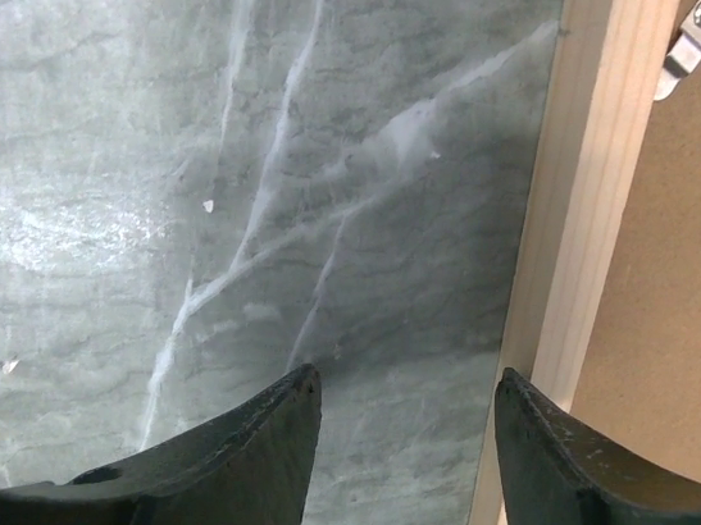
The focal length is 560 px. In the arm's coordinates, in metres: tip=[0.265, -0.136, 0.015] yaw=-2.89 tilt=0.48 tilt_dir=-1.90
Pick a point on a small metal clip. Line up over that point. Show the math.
Small metal clip: pixel (695, 26)
Spot straight below the gripper: (398, 359)
Offset right in the picture ≈ 0.067 m
Offset up in the picture ≈ 0.084 m
Picture right, in the arm's axes = (cos(yaw), sin(yaw)) = (cos(-2.89), sin(-2.89)) = (-0.969, -0.249)
Picture up, in the arm's axes = (-sin(yaw), cos(yaw)) = (0.249, -0.969)
Move = offset right × picture right + offset up × picture up = 0.067 × (-0.969, -0.249) + 0.084 × (0.249, -0.969) = (-0.044, -0.098) m
New position = tip + move = (0.265, -0.136) + (-0.044, -0.098) = (0.221, -0.234) m
Length of the move = √((-0.044)² + (-0.098)²) = 0.107 m
Lined up to begin with (within 0.02 m)? 0.107 ≥ 0.02, so no
